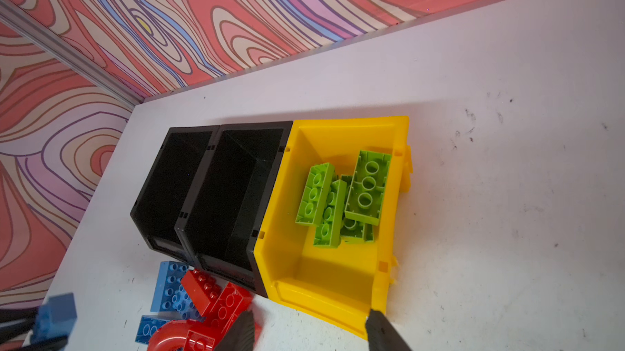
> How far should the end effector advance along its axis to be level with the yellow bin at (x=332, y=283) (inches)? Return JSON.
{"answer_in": 4.9}
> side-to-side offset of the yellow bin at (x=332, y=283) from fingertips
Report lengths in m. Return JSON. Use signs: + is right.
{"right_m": 0.022}
